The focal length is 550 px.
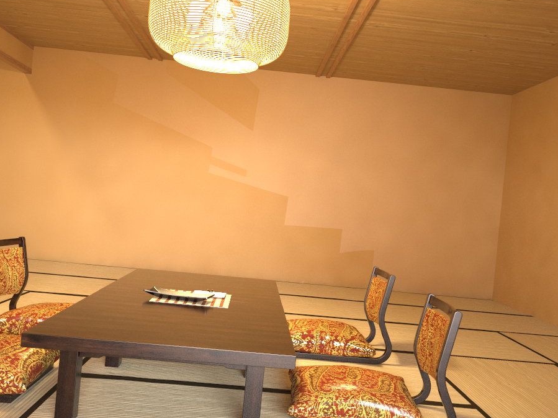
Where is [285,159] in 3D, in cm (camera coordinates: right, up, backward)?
(7, 60, -659)

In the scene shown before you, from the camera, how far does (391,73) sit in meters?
6.20

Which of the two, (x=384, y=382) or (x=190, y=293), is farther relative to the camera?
(x=190, y=293)

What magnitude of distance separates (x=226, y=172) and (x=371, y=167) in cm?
174

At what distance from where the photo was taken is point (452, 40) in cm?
487

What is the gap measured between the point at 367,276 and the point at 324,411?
455 cm

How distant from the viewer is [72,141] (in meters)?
6.48

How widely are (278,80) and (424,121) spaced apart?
1826 mm

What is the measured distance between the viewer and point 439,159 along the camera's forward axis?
667 centimetres

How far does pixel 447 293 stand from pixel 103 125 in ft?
15.0

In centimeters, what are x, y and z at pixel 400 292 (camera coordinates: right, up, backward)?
(146, -100, -662)

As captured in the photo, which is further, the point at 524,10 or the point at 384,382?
the point at 524,10

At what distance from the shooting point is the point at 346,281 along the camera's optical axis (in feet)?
21.8

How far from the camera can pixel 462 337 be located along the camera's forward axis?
4335 millimetres

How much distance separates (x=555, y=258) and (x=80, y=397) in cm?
471

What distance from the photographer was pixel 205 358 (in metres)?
2.00

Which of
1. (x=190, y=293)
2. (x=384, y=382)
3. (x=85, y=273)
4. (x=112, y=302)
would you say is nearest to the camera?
(x=384, y=382)

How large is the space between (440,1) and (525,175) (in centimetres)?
289

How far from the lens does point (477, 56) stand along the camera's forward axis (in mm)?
5274

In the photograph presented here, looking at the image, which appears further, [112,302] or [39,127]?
[39,127]

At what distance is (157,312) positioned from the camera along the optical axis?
8.31 feet

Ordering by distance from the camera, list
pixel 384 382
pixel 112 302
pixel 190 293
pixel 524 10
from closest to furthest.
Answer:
pixel 384 382, pixel 112 302, pixel 190 293, pixel 524 10

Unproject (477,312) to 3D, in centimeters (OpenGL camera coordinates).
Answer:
(202, -106, -562)
